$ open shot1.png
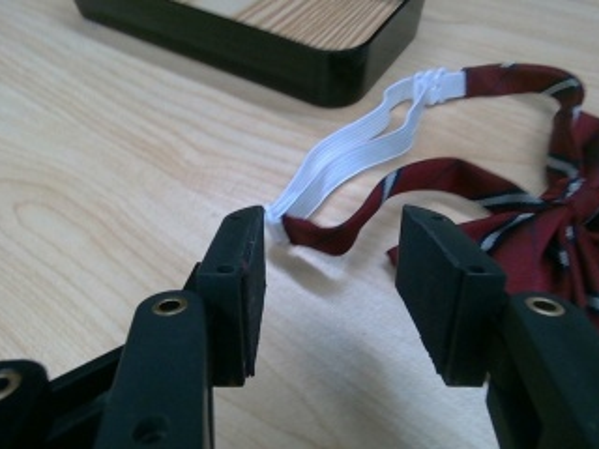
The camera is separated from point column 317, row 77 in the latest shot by 179 mm.
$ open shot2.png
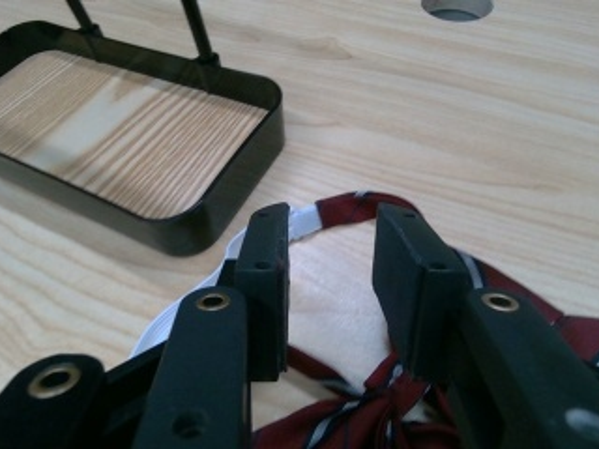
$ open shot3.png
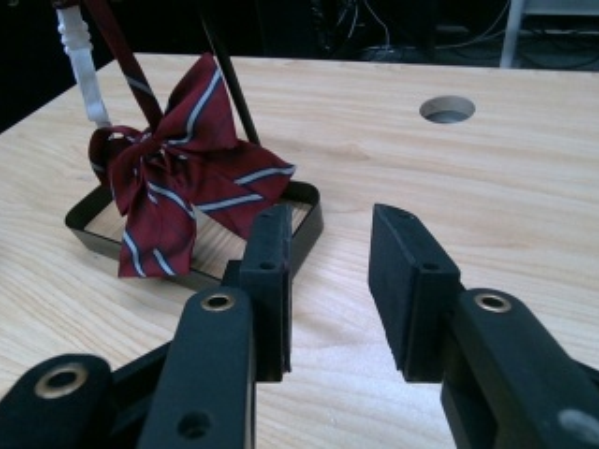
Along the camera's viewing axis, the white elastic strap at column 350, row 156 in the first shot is 167 mm out.
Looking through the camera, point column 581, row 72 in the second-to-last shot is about 238 mm away.
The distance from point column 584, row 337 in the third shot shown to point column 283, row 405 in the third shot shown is 165 mm.
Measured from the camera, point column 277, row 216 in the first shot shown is 144 mm away.
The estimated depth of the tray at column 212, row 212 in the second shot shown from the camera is 174 mm.
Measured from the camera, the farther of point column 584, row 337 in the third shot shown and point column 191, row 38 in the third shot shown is point column 191, row 38 in the third shot shown.
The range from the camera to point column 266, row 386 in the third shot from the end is 122 mm.
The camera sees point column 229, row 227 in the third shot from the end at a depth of 89 mm.
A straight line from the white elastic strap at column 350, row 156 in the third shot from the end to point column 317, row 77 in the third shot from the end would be 41 mm long.
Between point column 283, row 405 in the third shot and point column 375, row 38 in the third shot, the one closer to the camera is point column 283, row 405 in the third shot.
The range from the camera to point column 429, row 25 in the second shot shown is 277 mm.
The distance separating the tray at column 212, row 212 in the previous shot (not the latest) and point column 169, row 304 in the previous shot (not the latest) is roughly 43 mm.
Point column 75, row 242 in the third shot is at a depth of 355 mm.
